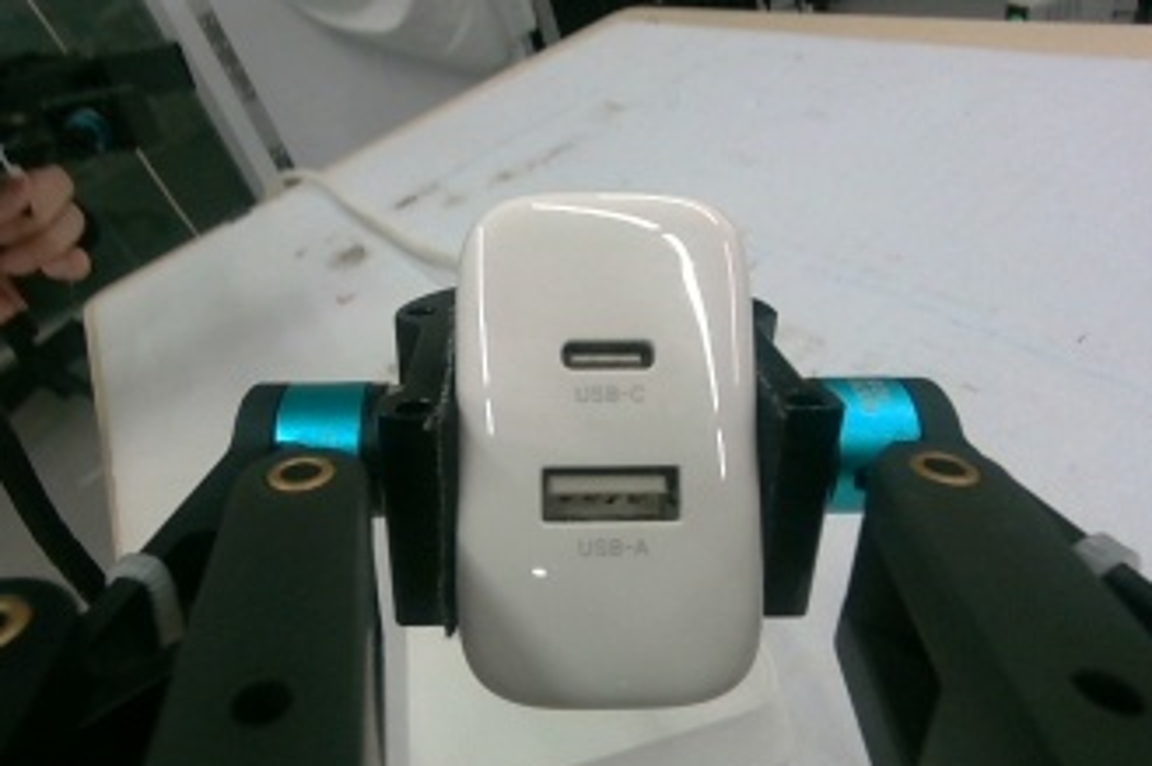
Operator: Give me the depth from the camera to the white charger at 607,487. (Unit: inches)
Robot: 3.4 inches
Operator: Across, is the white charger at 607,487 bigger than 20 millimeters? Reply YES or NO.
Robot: YES
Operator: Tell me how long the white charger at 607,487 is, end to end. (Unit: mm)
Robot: 60 millimeters
